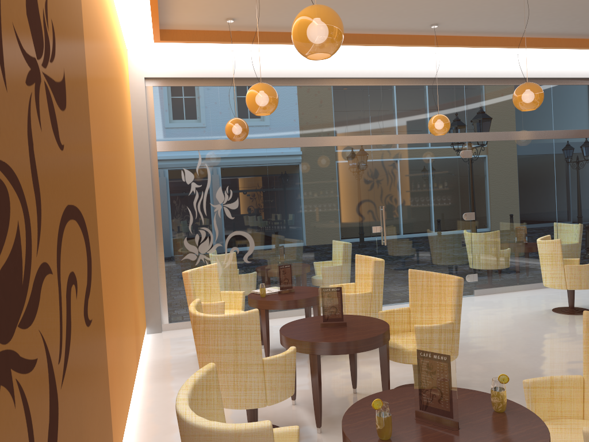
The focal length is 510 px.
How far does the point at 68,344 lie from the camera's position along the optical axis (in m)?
2.03

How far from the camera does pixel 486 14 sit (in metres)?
6.68

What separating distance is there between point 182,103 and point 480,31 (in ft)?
14.5

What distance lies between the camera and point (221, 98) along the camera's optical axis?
7257 mm

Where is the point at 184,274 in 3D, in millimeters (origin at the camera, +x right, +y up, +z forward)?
(-1188, -583, 5532)

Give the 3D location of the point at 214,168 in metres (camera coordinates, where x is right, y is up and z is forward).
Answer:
(-1.14, 0.75, 7.25)

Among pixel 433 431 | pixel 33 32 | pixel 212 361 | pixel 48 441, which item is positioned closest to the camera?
pixel 48 441

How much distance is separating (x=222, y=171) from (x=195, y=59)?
1588 mm

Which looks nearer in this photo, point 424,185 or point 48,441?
point 48,441

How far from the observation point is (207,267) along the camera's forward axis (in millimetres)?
6082

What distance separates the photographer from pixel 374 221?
7848 millimetres

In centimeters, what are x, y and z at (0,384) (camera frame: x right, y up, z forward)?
(-71, -39, 124)

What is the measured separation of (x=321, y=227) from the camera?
7.64 metres

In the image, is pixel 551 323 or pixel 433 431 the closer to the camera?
pixel 433 431

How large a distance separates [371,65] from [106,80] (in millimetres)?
4686

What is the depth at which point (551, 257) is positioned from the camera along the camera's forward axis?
671 cm

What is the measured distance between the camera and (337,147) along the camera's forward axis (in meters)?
7.68

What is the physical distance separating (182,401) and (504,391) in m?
1.43

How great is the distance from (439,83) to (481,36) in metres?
0.89

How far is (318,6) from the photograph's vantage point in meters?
2.78

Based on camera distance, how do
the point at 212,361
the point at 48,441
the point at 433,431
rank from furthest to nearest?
the point at 212,361
the point at 433,431
the point at 48,441

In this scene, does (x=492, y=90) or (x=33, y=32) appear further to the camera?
(x=492, y=90)

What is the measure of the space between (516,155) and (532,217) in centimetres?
107
